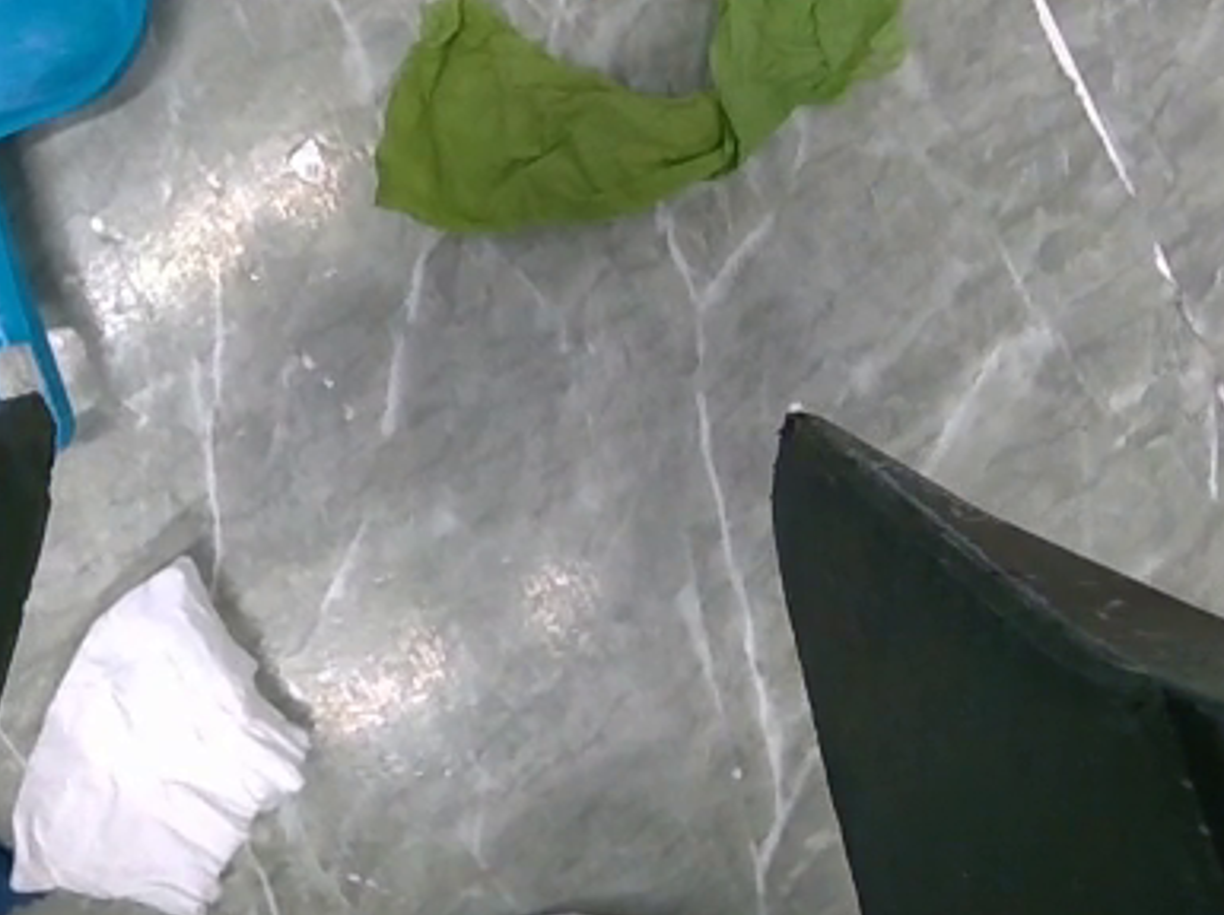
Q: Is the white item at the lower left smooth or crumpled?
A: The white item is crumpled.
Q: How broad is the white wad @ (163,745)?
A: 59 mm.
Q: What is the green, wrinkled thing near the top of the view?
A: It looks like a crumpled piece of thin paper or cloth.
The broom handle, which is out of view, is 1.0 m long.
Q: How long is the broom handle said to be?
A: 1.0 m
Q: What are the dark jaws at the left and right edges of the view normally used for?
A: Gripping and picking up objects
